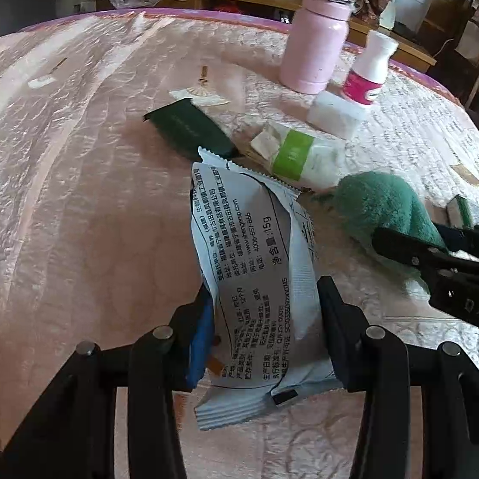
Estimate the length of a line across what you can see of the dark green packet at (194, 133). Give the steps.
Physical size ≈ 3.9 cm
Endpoints: (178, 152), (210, 117)
Size in pixels = √((210 - 178)² + (152 - 117)²) = 47 px
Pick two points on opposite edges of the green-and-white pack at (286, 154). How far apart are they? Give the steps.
Physical size ≈ 7.8 cm
Endpoints: (251, 145), (341, 169)
Size in pixels = √((341 - 251)² + (169 - 145)²) = 93 px
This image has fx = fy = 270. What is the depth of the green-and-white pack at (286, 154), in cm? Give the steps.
Distance = focal length · physical size / size in pixels = 270 · 7.8 / 93 = 22.6 cm
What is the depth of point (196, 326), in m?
0.08
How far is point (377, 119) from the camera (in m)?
0.32
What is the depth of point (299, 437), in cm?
11.5
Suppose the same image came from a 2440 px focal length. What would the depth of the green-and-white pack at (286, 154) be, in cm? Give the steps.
Distance = focal length · physical size / size in pixels = 2440 · 7.8 / 93 = 204.6 cm
